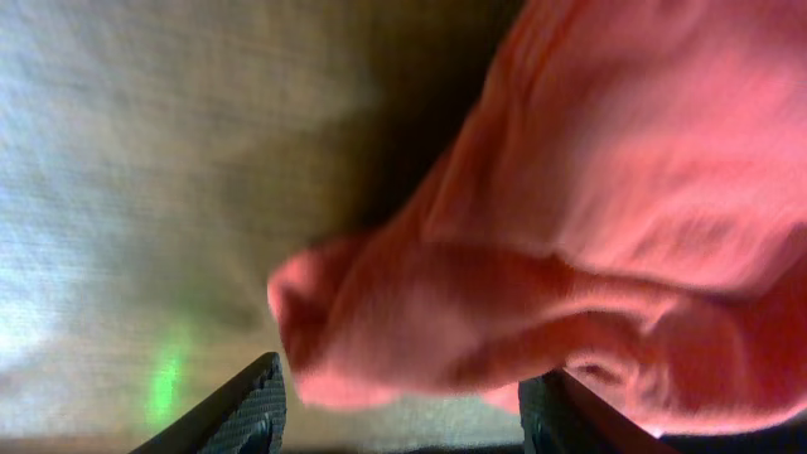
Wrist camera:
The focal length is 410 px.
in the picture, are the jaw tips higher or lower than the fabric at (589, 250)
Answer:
Lower.
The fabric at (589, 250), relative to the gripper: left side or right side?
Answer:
Right.
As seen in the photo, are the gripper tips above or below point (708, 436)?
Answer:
Above.
